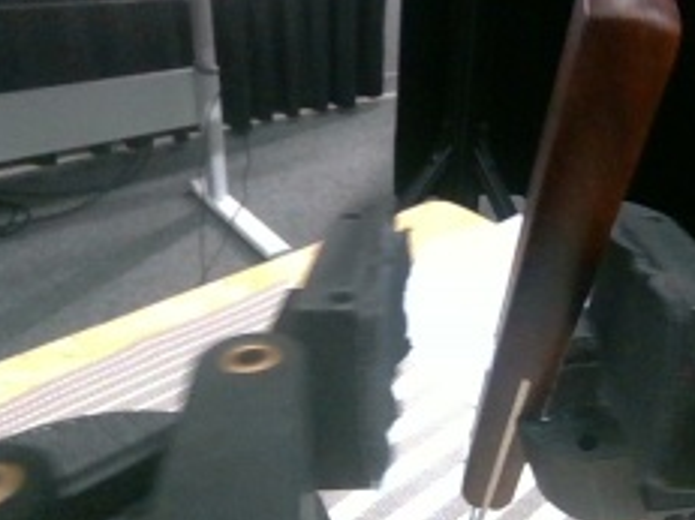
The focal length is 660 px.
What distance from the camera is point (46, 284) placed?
5.292 feet

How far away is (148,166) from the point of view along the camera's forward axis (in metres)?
2.150

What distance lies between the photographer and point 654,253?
84 mm

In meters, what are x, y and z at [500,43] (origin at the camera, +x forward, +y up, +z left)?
(1.407, 0.483, -0.343)

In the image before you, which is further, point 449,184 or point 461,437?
point 449,184

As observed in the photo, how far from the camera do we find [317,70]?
2.496 m

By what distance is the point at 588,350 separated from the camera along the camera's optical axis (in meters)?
0.109

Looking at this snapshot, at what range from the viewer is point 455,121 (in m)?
1.480

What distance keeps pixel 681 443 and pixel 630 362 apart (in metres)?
0.014

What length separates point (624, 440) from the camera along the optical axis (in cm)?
9.8

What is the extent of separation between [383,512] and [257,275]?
0.257 meters

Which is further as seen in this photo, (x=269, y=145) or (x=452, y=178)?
(x=269, y=145)

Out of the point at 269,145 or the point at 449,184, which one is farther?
the point at 269,145

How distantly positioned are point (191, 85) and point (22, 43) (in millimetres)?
422

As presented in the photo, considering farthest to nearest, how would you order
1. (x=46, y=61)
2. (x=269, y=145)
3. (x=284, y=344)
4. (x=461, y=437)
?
(x=269, y=145) > (x=46, y=61) > (x=461, y=437) > (x=284, y=344)

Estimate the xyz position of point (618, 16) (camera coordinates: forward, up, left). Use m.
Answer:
(0.068, 0.027, -0.030)

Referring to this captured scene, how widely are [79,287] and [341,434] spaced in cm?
164.2

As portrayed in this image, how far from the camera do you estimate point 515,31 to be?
4.479ft

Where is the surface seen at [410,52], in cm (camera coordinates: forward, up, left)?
(146.1, 47.1, -14.6)

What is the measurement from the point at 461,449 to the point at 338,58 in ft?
7.722

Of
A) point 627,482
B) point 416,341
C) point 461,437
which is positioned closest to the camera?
point 627,482

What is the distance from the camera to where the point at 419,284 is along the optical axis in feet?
1.611

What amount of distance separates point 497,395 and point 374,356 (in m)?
0.038
